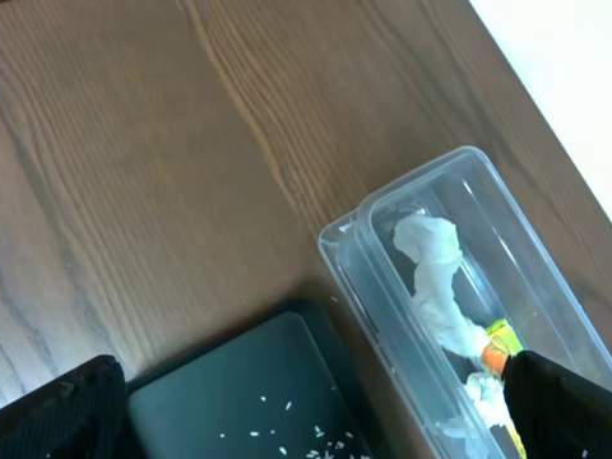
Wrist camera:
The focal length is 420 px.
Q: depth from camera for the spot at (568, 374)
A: Around 7.5 centimeters.
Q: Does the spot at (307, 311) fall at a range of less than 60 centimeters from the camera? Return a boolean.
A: True
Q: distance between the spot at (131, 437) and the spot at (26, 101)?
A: About 30.0 centimeters, straight-line.
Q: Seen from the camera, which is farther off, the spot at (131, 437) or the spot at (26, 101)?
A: Probably the spot at (26, 101).
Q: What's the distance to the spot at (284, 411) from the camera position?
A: Looks like 34.9 centimeters.
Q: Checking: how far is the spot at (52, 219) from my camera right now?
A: Depth: 34.6 centimeters.
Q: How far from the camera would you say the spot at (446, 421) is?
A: That's 36.2 centimeters.
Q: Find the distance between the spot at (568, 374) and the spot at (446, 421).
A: The distance is about 33.0 centimeters.
